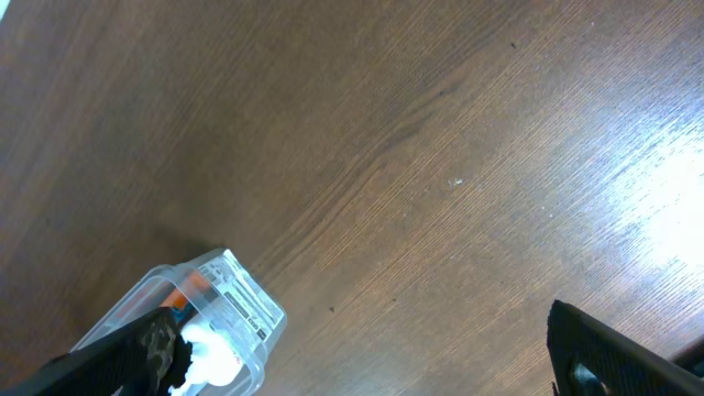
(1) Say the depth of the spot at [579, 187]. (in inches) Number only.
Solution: 12.2
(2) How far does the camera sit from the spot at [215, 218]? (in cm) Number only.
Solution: 38.3
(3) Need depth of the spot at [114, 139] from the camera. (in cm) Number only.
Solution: 39.0
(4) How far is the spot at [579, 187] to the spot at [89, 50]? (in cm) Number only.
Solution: 50.4
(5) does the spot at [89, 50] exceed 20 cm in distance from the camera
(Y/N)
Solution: Y
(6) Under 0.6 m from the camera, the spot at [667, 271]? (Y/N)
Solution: Y
